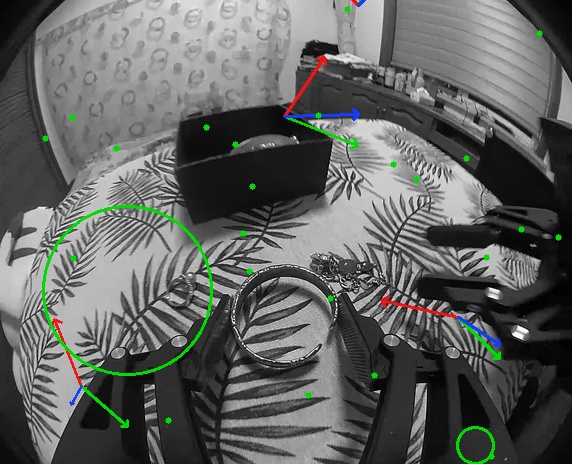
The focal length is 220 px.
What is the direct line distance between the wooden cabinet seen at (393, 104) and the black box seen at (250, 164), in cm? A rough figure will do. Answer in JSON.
{"answer_cm": 147}
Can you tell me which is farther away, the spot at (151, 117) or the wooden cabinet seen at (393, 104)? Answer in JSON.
{"answer": "spot at (151, 117)"}
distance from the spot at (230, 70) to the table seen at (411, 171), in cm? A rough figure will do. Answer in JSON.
{"answer_cm": 205}
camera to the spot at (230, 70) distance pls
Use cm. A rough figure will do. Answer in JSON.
{"answer_cm": 150}
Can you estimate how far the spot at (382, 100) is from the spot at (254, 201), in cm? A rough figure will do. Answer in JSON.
{"answer_cm": 152}
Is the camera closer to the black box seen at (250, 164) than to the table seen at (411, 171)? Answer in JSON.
{"answer": true}
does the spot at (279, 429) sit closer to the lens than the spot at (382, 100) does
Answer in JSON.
{"answer": true}
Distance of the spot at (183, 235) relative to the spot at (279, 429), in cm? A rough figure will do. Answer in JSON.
{"answer_cm": 16}
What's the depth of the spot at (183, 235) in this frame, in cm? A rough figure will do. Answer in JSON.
{"answer_cm": 17}
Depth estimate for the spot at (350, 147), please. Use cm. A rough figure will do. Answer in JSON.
{"answer_cm": 28}
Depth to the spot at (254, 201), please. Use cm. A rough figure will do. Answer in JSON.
{"answer_cm": 18}
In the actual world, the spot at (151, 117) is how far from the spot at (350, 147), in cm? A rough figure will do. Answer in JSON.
{"answer_cm": 200}
